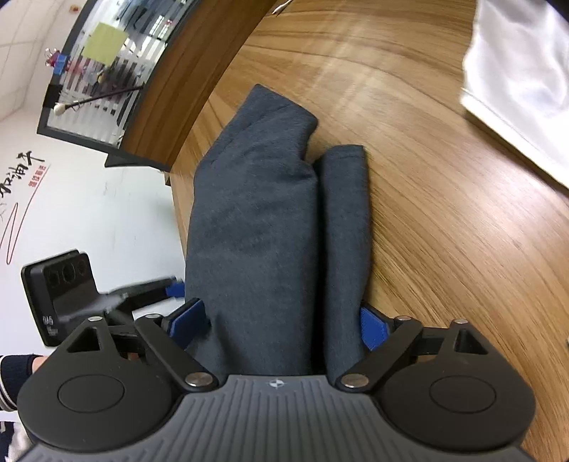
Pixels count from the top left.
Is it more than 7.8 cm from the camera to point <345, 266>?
yes

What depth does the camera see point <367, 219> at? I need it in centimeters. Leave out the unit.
17.5

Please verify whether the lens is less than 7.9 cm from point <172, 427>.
yes

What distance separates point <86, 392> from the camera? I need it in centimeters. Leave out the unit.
4.3

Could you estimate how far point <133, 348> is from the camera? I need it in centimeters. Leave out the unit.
7.7

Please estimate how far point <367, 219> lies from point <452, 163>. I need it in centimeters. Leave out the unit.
7.1

